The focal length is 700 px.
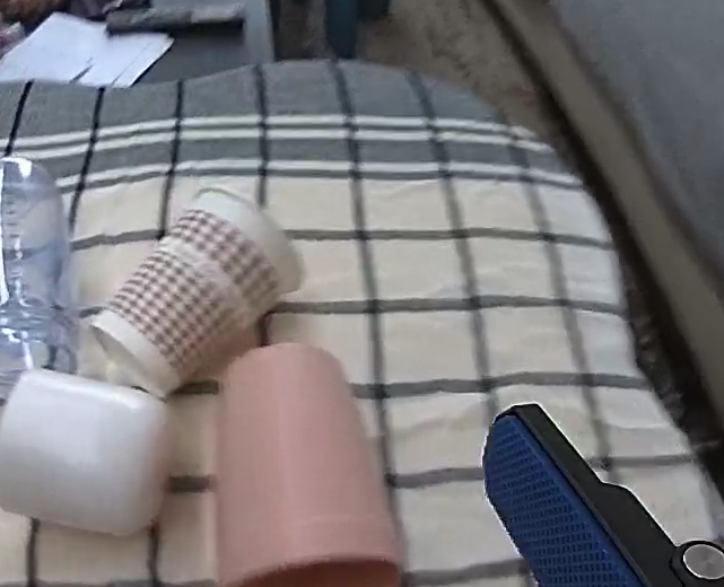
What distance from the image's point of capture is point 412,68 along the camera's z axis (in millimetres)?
1403

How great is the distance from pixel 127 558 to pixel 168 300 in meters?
0.118

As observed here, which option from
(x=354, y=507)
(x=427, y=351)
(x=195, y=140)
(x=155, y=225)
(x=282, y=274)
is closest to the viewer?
(x=354, y=507)

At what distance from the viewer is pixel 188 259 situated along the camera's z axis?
1.030ft

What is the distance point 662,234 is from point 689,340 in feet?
0.467

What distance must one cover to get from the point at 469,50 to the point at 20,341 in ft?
4.454

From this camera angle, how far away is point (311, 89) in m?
0.500

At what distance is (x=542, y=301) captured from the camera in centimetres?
40.1

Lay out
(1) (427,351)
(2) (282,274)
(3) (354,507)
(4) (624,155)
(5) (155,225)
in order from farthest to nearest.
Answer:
(4) (624,155), (5) (155,225), (1) (427,351), (2) (282,274), (3) (354,507)

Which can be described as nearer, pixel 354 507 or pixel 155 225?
pixel 354 507

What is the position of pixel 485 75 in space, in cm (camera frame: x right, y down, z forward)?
(27.4, -44.9, 141.2)

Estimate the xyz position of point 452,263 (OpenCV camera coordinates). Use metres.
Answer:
(0.054, -0.017, 0.410)

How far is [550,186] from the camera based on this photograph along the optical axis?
464 mm

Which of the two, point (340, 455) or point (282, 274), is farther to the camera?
point (282, 274)

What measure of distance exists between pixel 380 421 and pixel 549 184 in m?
0.220

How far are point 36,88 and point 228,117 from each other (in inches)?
6.11

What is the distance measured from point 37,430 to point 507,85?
1326 mm

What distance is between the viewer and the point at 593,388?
367 mm

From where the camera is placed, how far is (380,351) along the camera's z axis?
0.367 meters

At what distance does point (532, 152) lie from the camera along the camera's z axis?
0.483 m

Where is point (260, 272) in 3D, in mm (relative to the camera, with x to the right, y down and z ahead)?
(-48, -10, 326)

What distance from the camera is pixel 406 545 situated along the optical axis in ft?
0.989

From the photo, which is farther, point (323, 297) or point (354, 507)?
point (323, 297)
